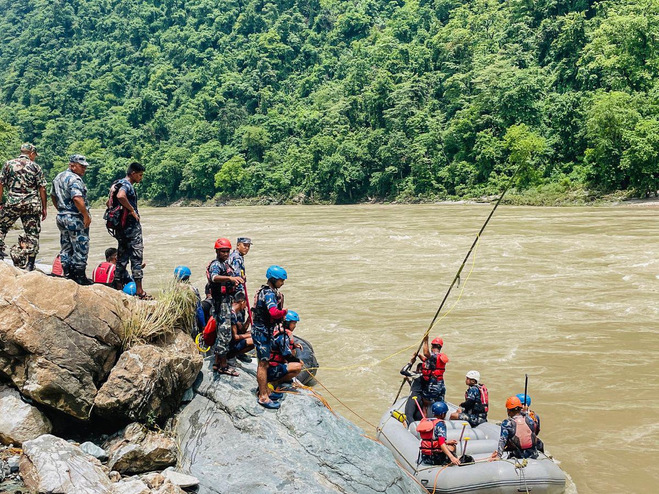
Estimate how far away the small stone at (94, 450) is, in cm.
548.4
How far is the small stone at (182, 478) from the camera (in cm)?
523.0
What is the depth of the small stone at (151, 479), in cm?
515.6
